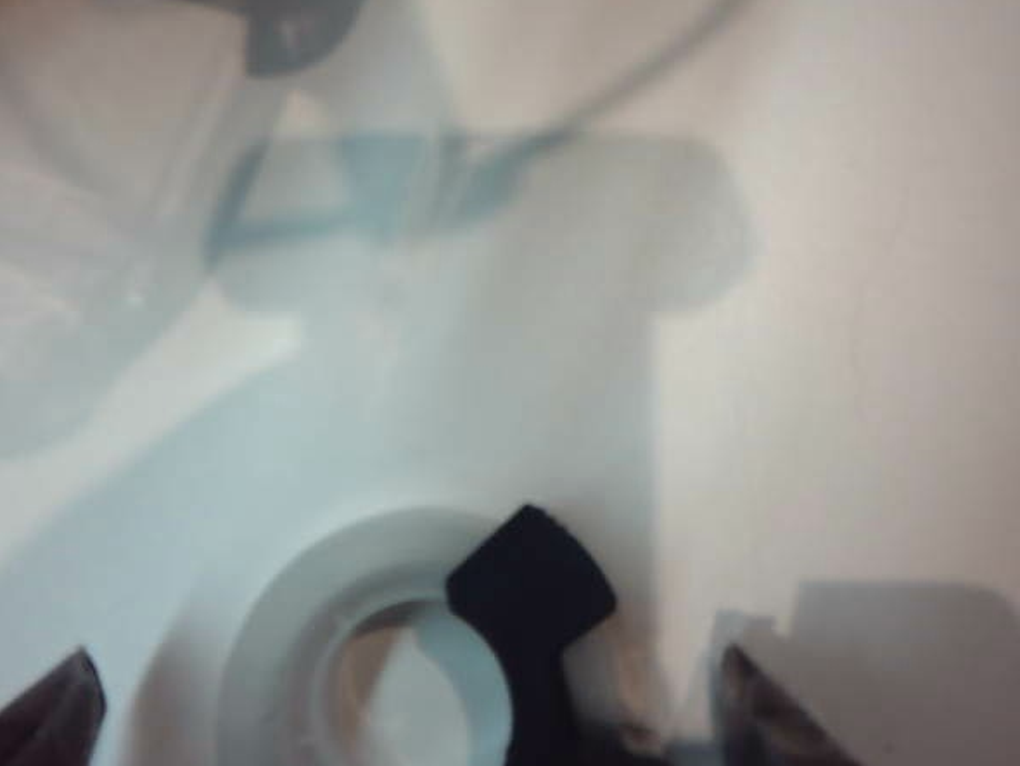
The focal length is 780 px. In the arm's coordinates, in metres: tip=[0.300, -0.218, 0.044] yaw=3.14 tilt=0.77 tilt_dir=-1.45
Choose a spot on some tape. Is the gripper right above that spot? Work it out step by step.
Tape: at (389, 661)
Going straight down, the gripper lands at: (425, 669)
Offset right in the picture ≈ -0.005 m
Offset up in the picture ≈ 0.001 m
Picture right, in the arm's axes = (cos(yaw), sin(yaw)) = (cos(3.14), sin(3.14)) = (-1.000, 0.002)
Picture up, in the arm's axes = (-sin(yaw), cos(yaw)) = (-0.002, -1.000)
Move = offset right * picture right + offset up * picture up = -0.005 * (-1.000, 0.002) + 0.001 * (-0.002, -1.000) = (0.005, -0.001) m
Goal = tip + move = (0.300, -0.218) + (0.005, -0.001) = (0.305, -0.219) m
Length of the move = sqrt(0.005^2 + (-0.001)^2) = 0.005 m
Lined up (within 0.02 m)? 0.005 < 0.02, so yes
